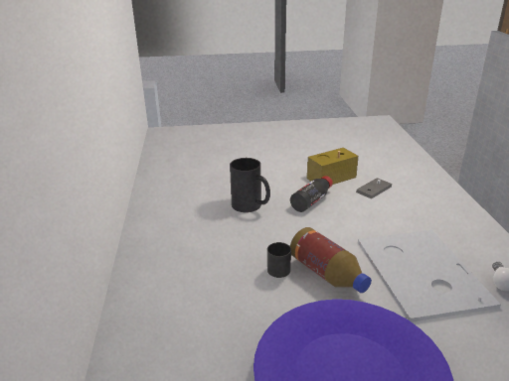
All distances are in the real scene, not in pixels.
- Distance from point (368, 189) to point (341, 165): 8 centimeters
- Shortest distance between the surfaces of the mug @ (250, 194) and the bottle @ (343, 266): 15 centimeters
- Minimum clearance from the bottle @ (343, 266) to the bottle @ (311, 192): 13 centimeters
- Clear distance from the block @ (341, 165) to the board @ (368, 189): 4 centimeters
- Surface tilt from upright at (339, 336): 88°
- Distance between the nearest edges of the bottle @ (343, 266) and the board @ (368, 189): 24 centimeters
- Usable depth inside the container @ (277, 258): 4 centimeters
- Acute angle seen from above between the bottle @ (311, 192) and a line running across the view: 52°
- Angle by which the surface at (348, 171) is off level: 90°
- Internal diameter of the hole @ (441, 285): 3 centimeters
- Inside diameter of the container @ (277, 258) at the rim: 4 centimeters
